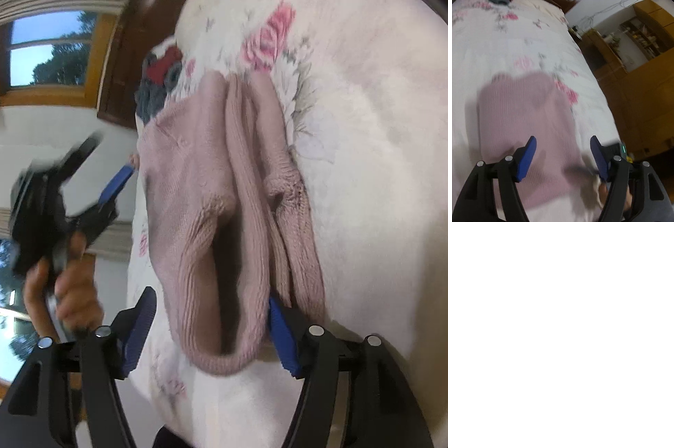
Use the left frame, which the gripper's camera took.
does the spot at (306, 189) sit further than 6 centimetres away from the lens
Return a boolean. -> true
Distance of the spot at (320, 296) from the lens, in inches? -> Depth: 4.4 inches.
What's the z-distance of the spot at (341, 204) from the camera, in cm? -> The spot at (341, 204) sits about 11.1 centimetres away.
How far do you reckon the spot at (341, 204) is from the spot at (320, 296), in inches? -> My estimate is 2.2 inches.
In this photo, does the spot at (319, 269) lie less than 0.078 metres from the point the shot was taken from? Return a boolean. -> false
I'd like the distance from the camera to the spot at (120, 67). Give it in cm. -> It's about 122.1 centimetres away.
